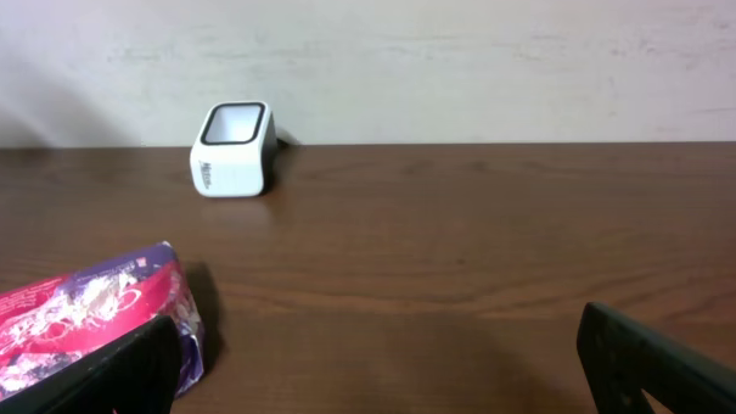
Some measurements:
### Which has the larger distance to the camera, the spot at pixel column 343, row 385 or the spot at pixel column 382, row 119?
The spot at pixel column 382, row 119

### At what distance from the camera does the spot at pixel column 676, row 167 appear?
About 20 inches

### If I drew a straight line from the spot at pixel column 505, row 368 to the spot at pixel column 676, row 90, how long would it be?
About 20 inches

